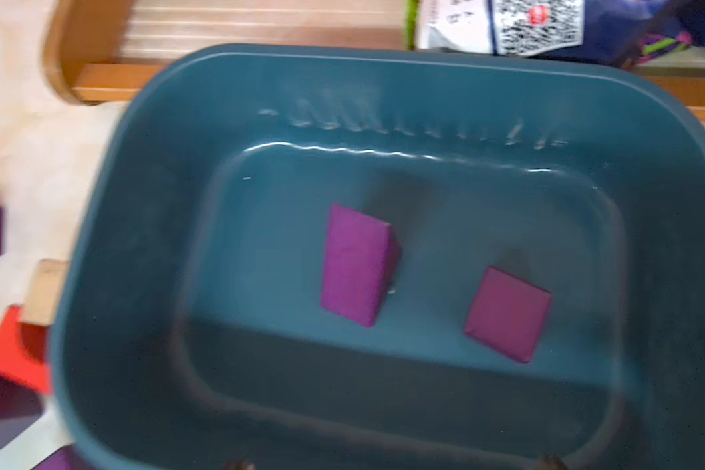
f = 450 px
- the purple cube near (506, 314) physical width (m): 0.030
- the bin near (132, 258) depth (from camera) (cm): 20.4
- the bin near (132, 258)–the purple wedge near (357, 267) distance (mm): 104
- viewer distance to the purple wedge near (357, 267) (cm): 20.3
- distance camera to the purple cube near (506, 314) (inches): 7.4
